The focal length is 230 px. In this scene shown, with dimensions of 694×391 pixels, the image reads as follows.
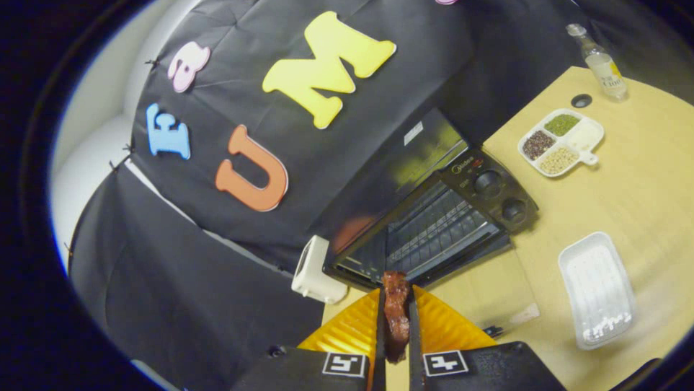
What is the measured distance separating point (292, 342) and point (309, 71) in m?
1.175

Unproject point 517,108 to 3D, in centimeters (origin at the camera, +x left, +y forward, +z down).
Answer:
(-49.5, 51.0, -31.2)

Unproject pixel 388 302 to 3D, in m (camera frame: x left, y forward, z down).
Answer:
(-0.020, 0.114, 0.068)

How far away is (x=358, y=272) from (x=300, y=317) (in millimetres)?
738

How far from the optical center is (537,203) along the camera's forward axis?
0.938ft

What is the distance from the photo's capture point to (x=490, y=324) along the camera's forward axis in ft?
0.756

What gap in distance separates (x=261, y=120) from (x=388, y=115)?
0.411 meters

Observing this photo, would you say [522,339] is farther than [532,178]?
No

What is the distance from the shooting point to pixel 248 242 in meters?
0.953

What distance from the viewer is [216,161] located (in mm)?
789

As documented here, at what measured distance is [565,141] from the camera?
262 millimetres

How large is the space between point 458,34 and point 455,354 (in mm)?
743

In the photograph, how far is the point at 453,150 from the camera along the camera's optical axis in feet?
0.793

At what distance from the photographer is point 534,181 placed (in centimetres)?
31.6

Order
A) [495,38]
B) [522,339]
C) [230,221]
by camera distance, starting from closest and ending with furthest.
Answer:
[522,339]
[495,38]
[230,221]

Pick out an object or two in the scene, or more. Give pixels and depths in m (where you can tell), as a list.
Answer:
- empty white tray (597,288)
- table (658,195)
- small white box (314,270): 0.659 m
- small bottle (602,66)
- food (396,312): 0.105 m
- wire rack (431,227)

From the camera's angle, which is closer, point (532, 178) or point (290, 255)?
point (532, 178)

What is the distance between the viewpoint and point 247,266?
0.972m
